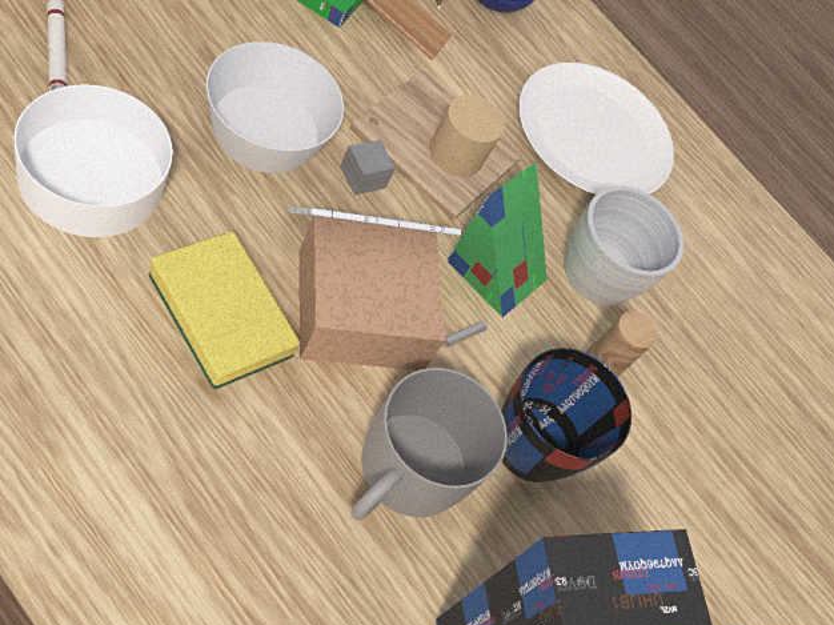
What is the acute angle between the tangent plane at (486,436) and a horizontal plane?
88°
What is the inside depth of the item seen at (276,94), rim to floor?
4.2 cm
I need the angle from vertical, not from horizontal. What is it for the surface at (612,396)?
3°
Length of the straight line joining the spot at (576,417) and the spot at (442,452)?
11.3 cm
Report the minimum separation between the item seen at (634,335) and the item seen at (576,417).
3.5 cm
